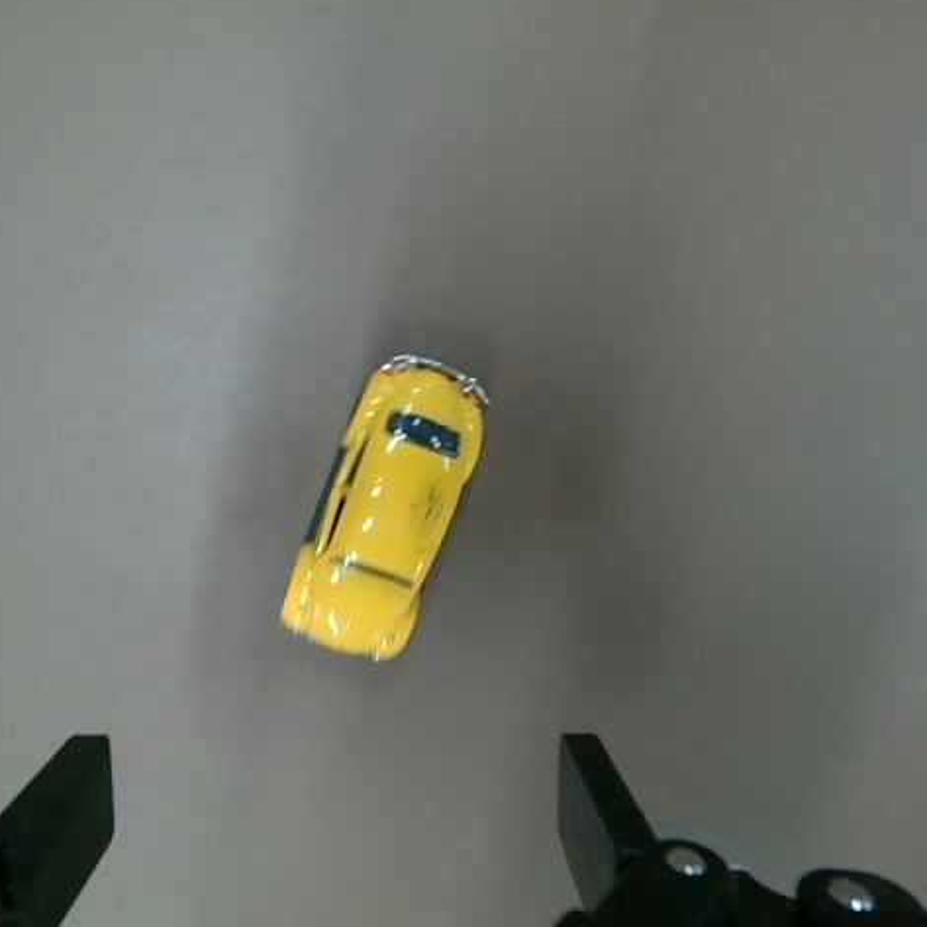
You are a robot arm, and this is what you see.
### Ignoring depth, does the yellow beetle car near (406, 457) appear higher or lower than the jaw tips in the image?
The yellow beetle car near (406, 457) is higher in the image.

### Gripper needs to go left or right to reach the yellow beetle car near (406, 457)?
Confirmed: right.

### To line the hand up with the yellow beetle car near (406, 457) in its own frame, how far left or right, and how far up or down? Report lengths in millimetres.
Shift 17 mm to the right and 57 mm up.

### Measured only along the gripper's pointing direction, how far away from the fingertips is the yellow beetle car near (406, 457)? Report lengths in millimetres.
It's 86 mm.

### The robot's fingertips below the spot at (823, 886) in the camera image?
No.

